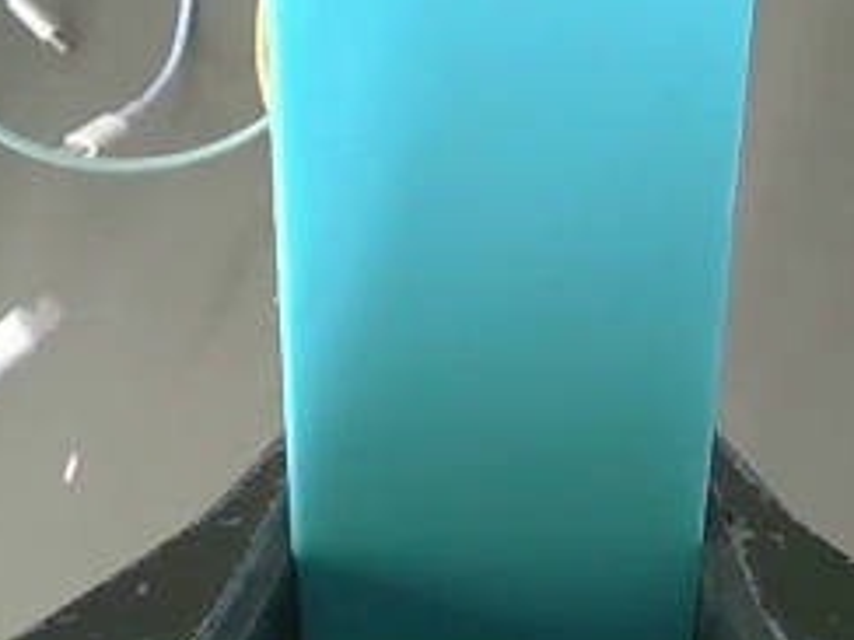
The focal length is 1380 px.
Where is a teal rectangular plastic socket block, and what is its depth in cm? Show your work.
Location: (509, 106)
Endpoints: (274, 171), (736, 171)
Size in the image = 736 − 274 = 462 px
Real size ≈ 3.0 cm
Distance = focal length × real size / size in the image = 1380 × 3.0 / 462 = 9.0 cm
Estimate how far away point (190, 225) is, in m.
0.379
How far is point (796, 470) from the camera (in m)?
0.266
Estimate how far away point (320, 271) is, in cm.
9.2
